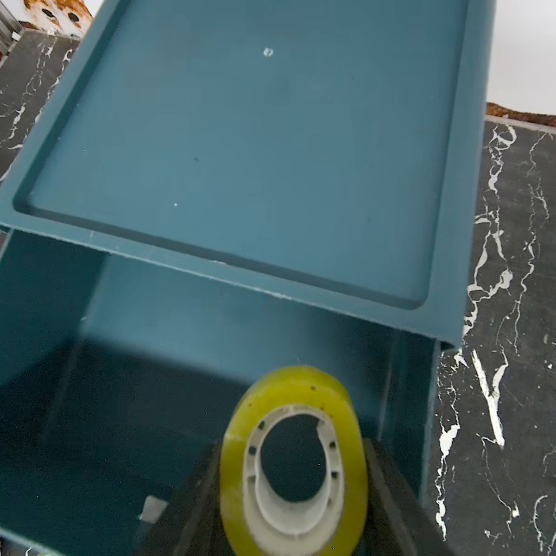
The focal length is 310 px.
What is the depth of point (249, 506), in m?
0.079
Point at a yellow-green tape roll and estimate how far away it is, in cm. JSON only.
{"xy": [272, 526], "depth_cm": 8.0}
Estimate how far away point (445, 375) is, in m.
0.304
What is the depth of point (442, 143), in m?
0.119
